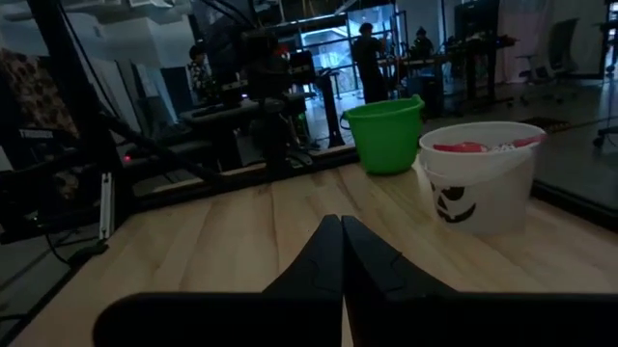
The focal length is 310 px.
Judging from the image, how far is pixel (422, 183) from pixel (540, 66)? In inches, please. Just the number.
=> 196.9
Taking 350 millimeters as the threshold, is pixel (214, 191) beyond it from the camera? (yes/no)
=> Yes
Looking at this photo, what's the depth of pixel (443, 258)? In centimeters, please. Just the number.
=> 37.2
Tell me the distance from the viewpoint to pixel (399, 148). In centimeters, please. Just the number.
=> 61.5
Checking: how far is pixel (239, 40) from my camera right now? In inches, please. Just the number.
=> 23.7
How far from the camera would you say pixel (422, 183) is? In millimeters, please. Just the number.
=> 580
